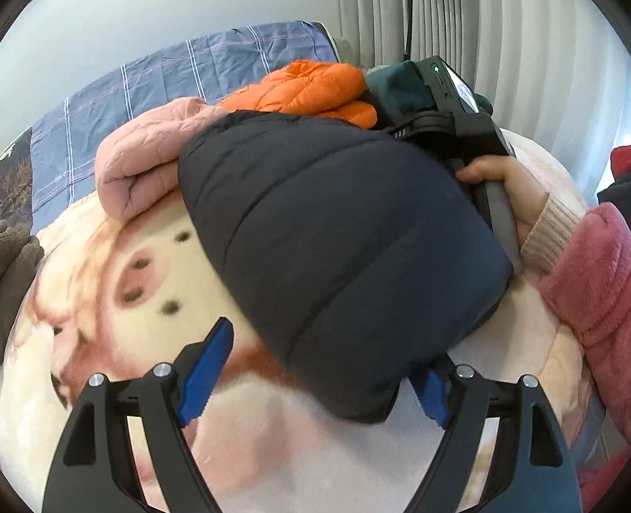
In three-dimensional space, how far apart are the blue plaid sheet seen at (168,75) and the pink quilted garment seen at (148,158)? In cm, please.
Just about 89.6 centimetres.

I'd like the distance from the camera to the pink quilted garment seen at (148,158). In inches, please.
Roughly 9.7 inches from the viewpoint.

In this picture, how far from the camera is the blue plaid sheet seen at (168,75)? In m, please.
It's roughly 0.729 metres from the lens.

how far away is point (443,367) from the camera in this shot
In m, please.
Roughly 0.082 metres.

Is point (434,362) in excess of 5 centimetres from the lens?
yes

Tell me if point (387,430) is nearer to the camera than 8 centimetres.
no

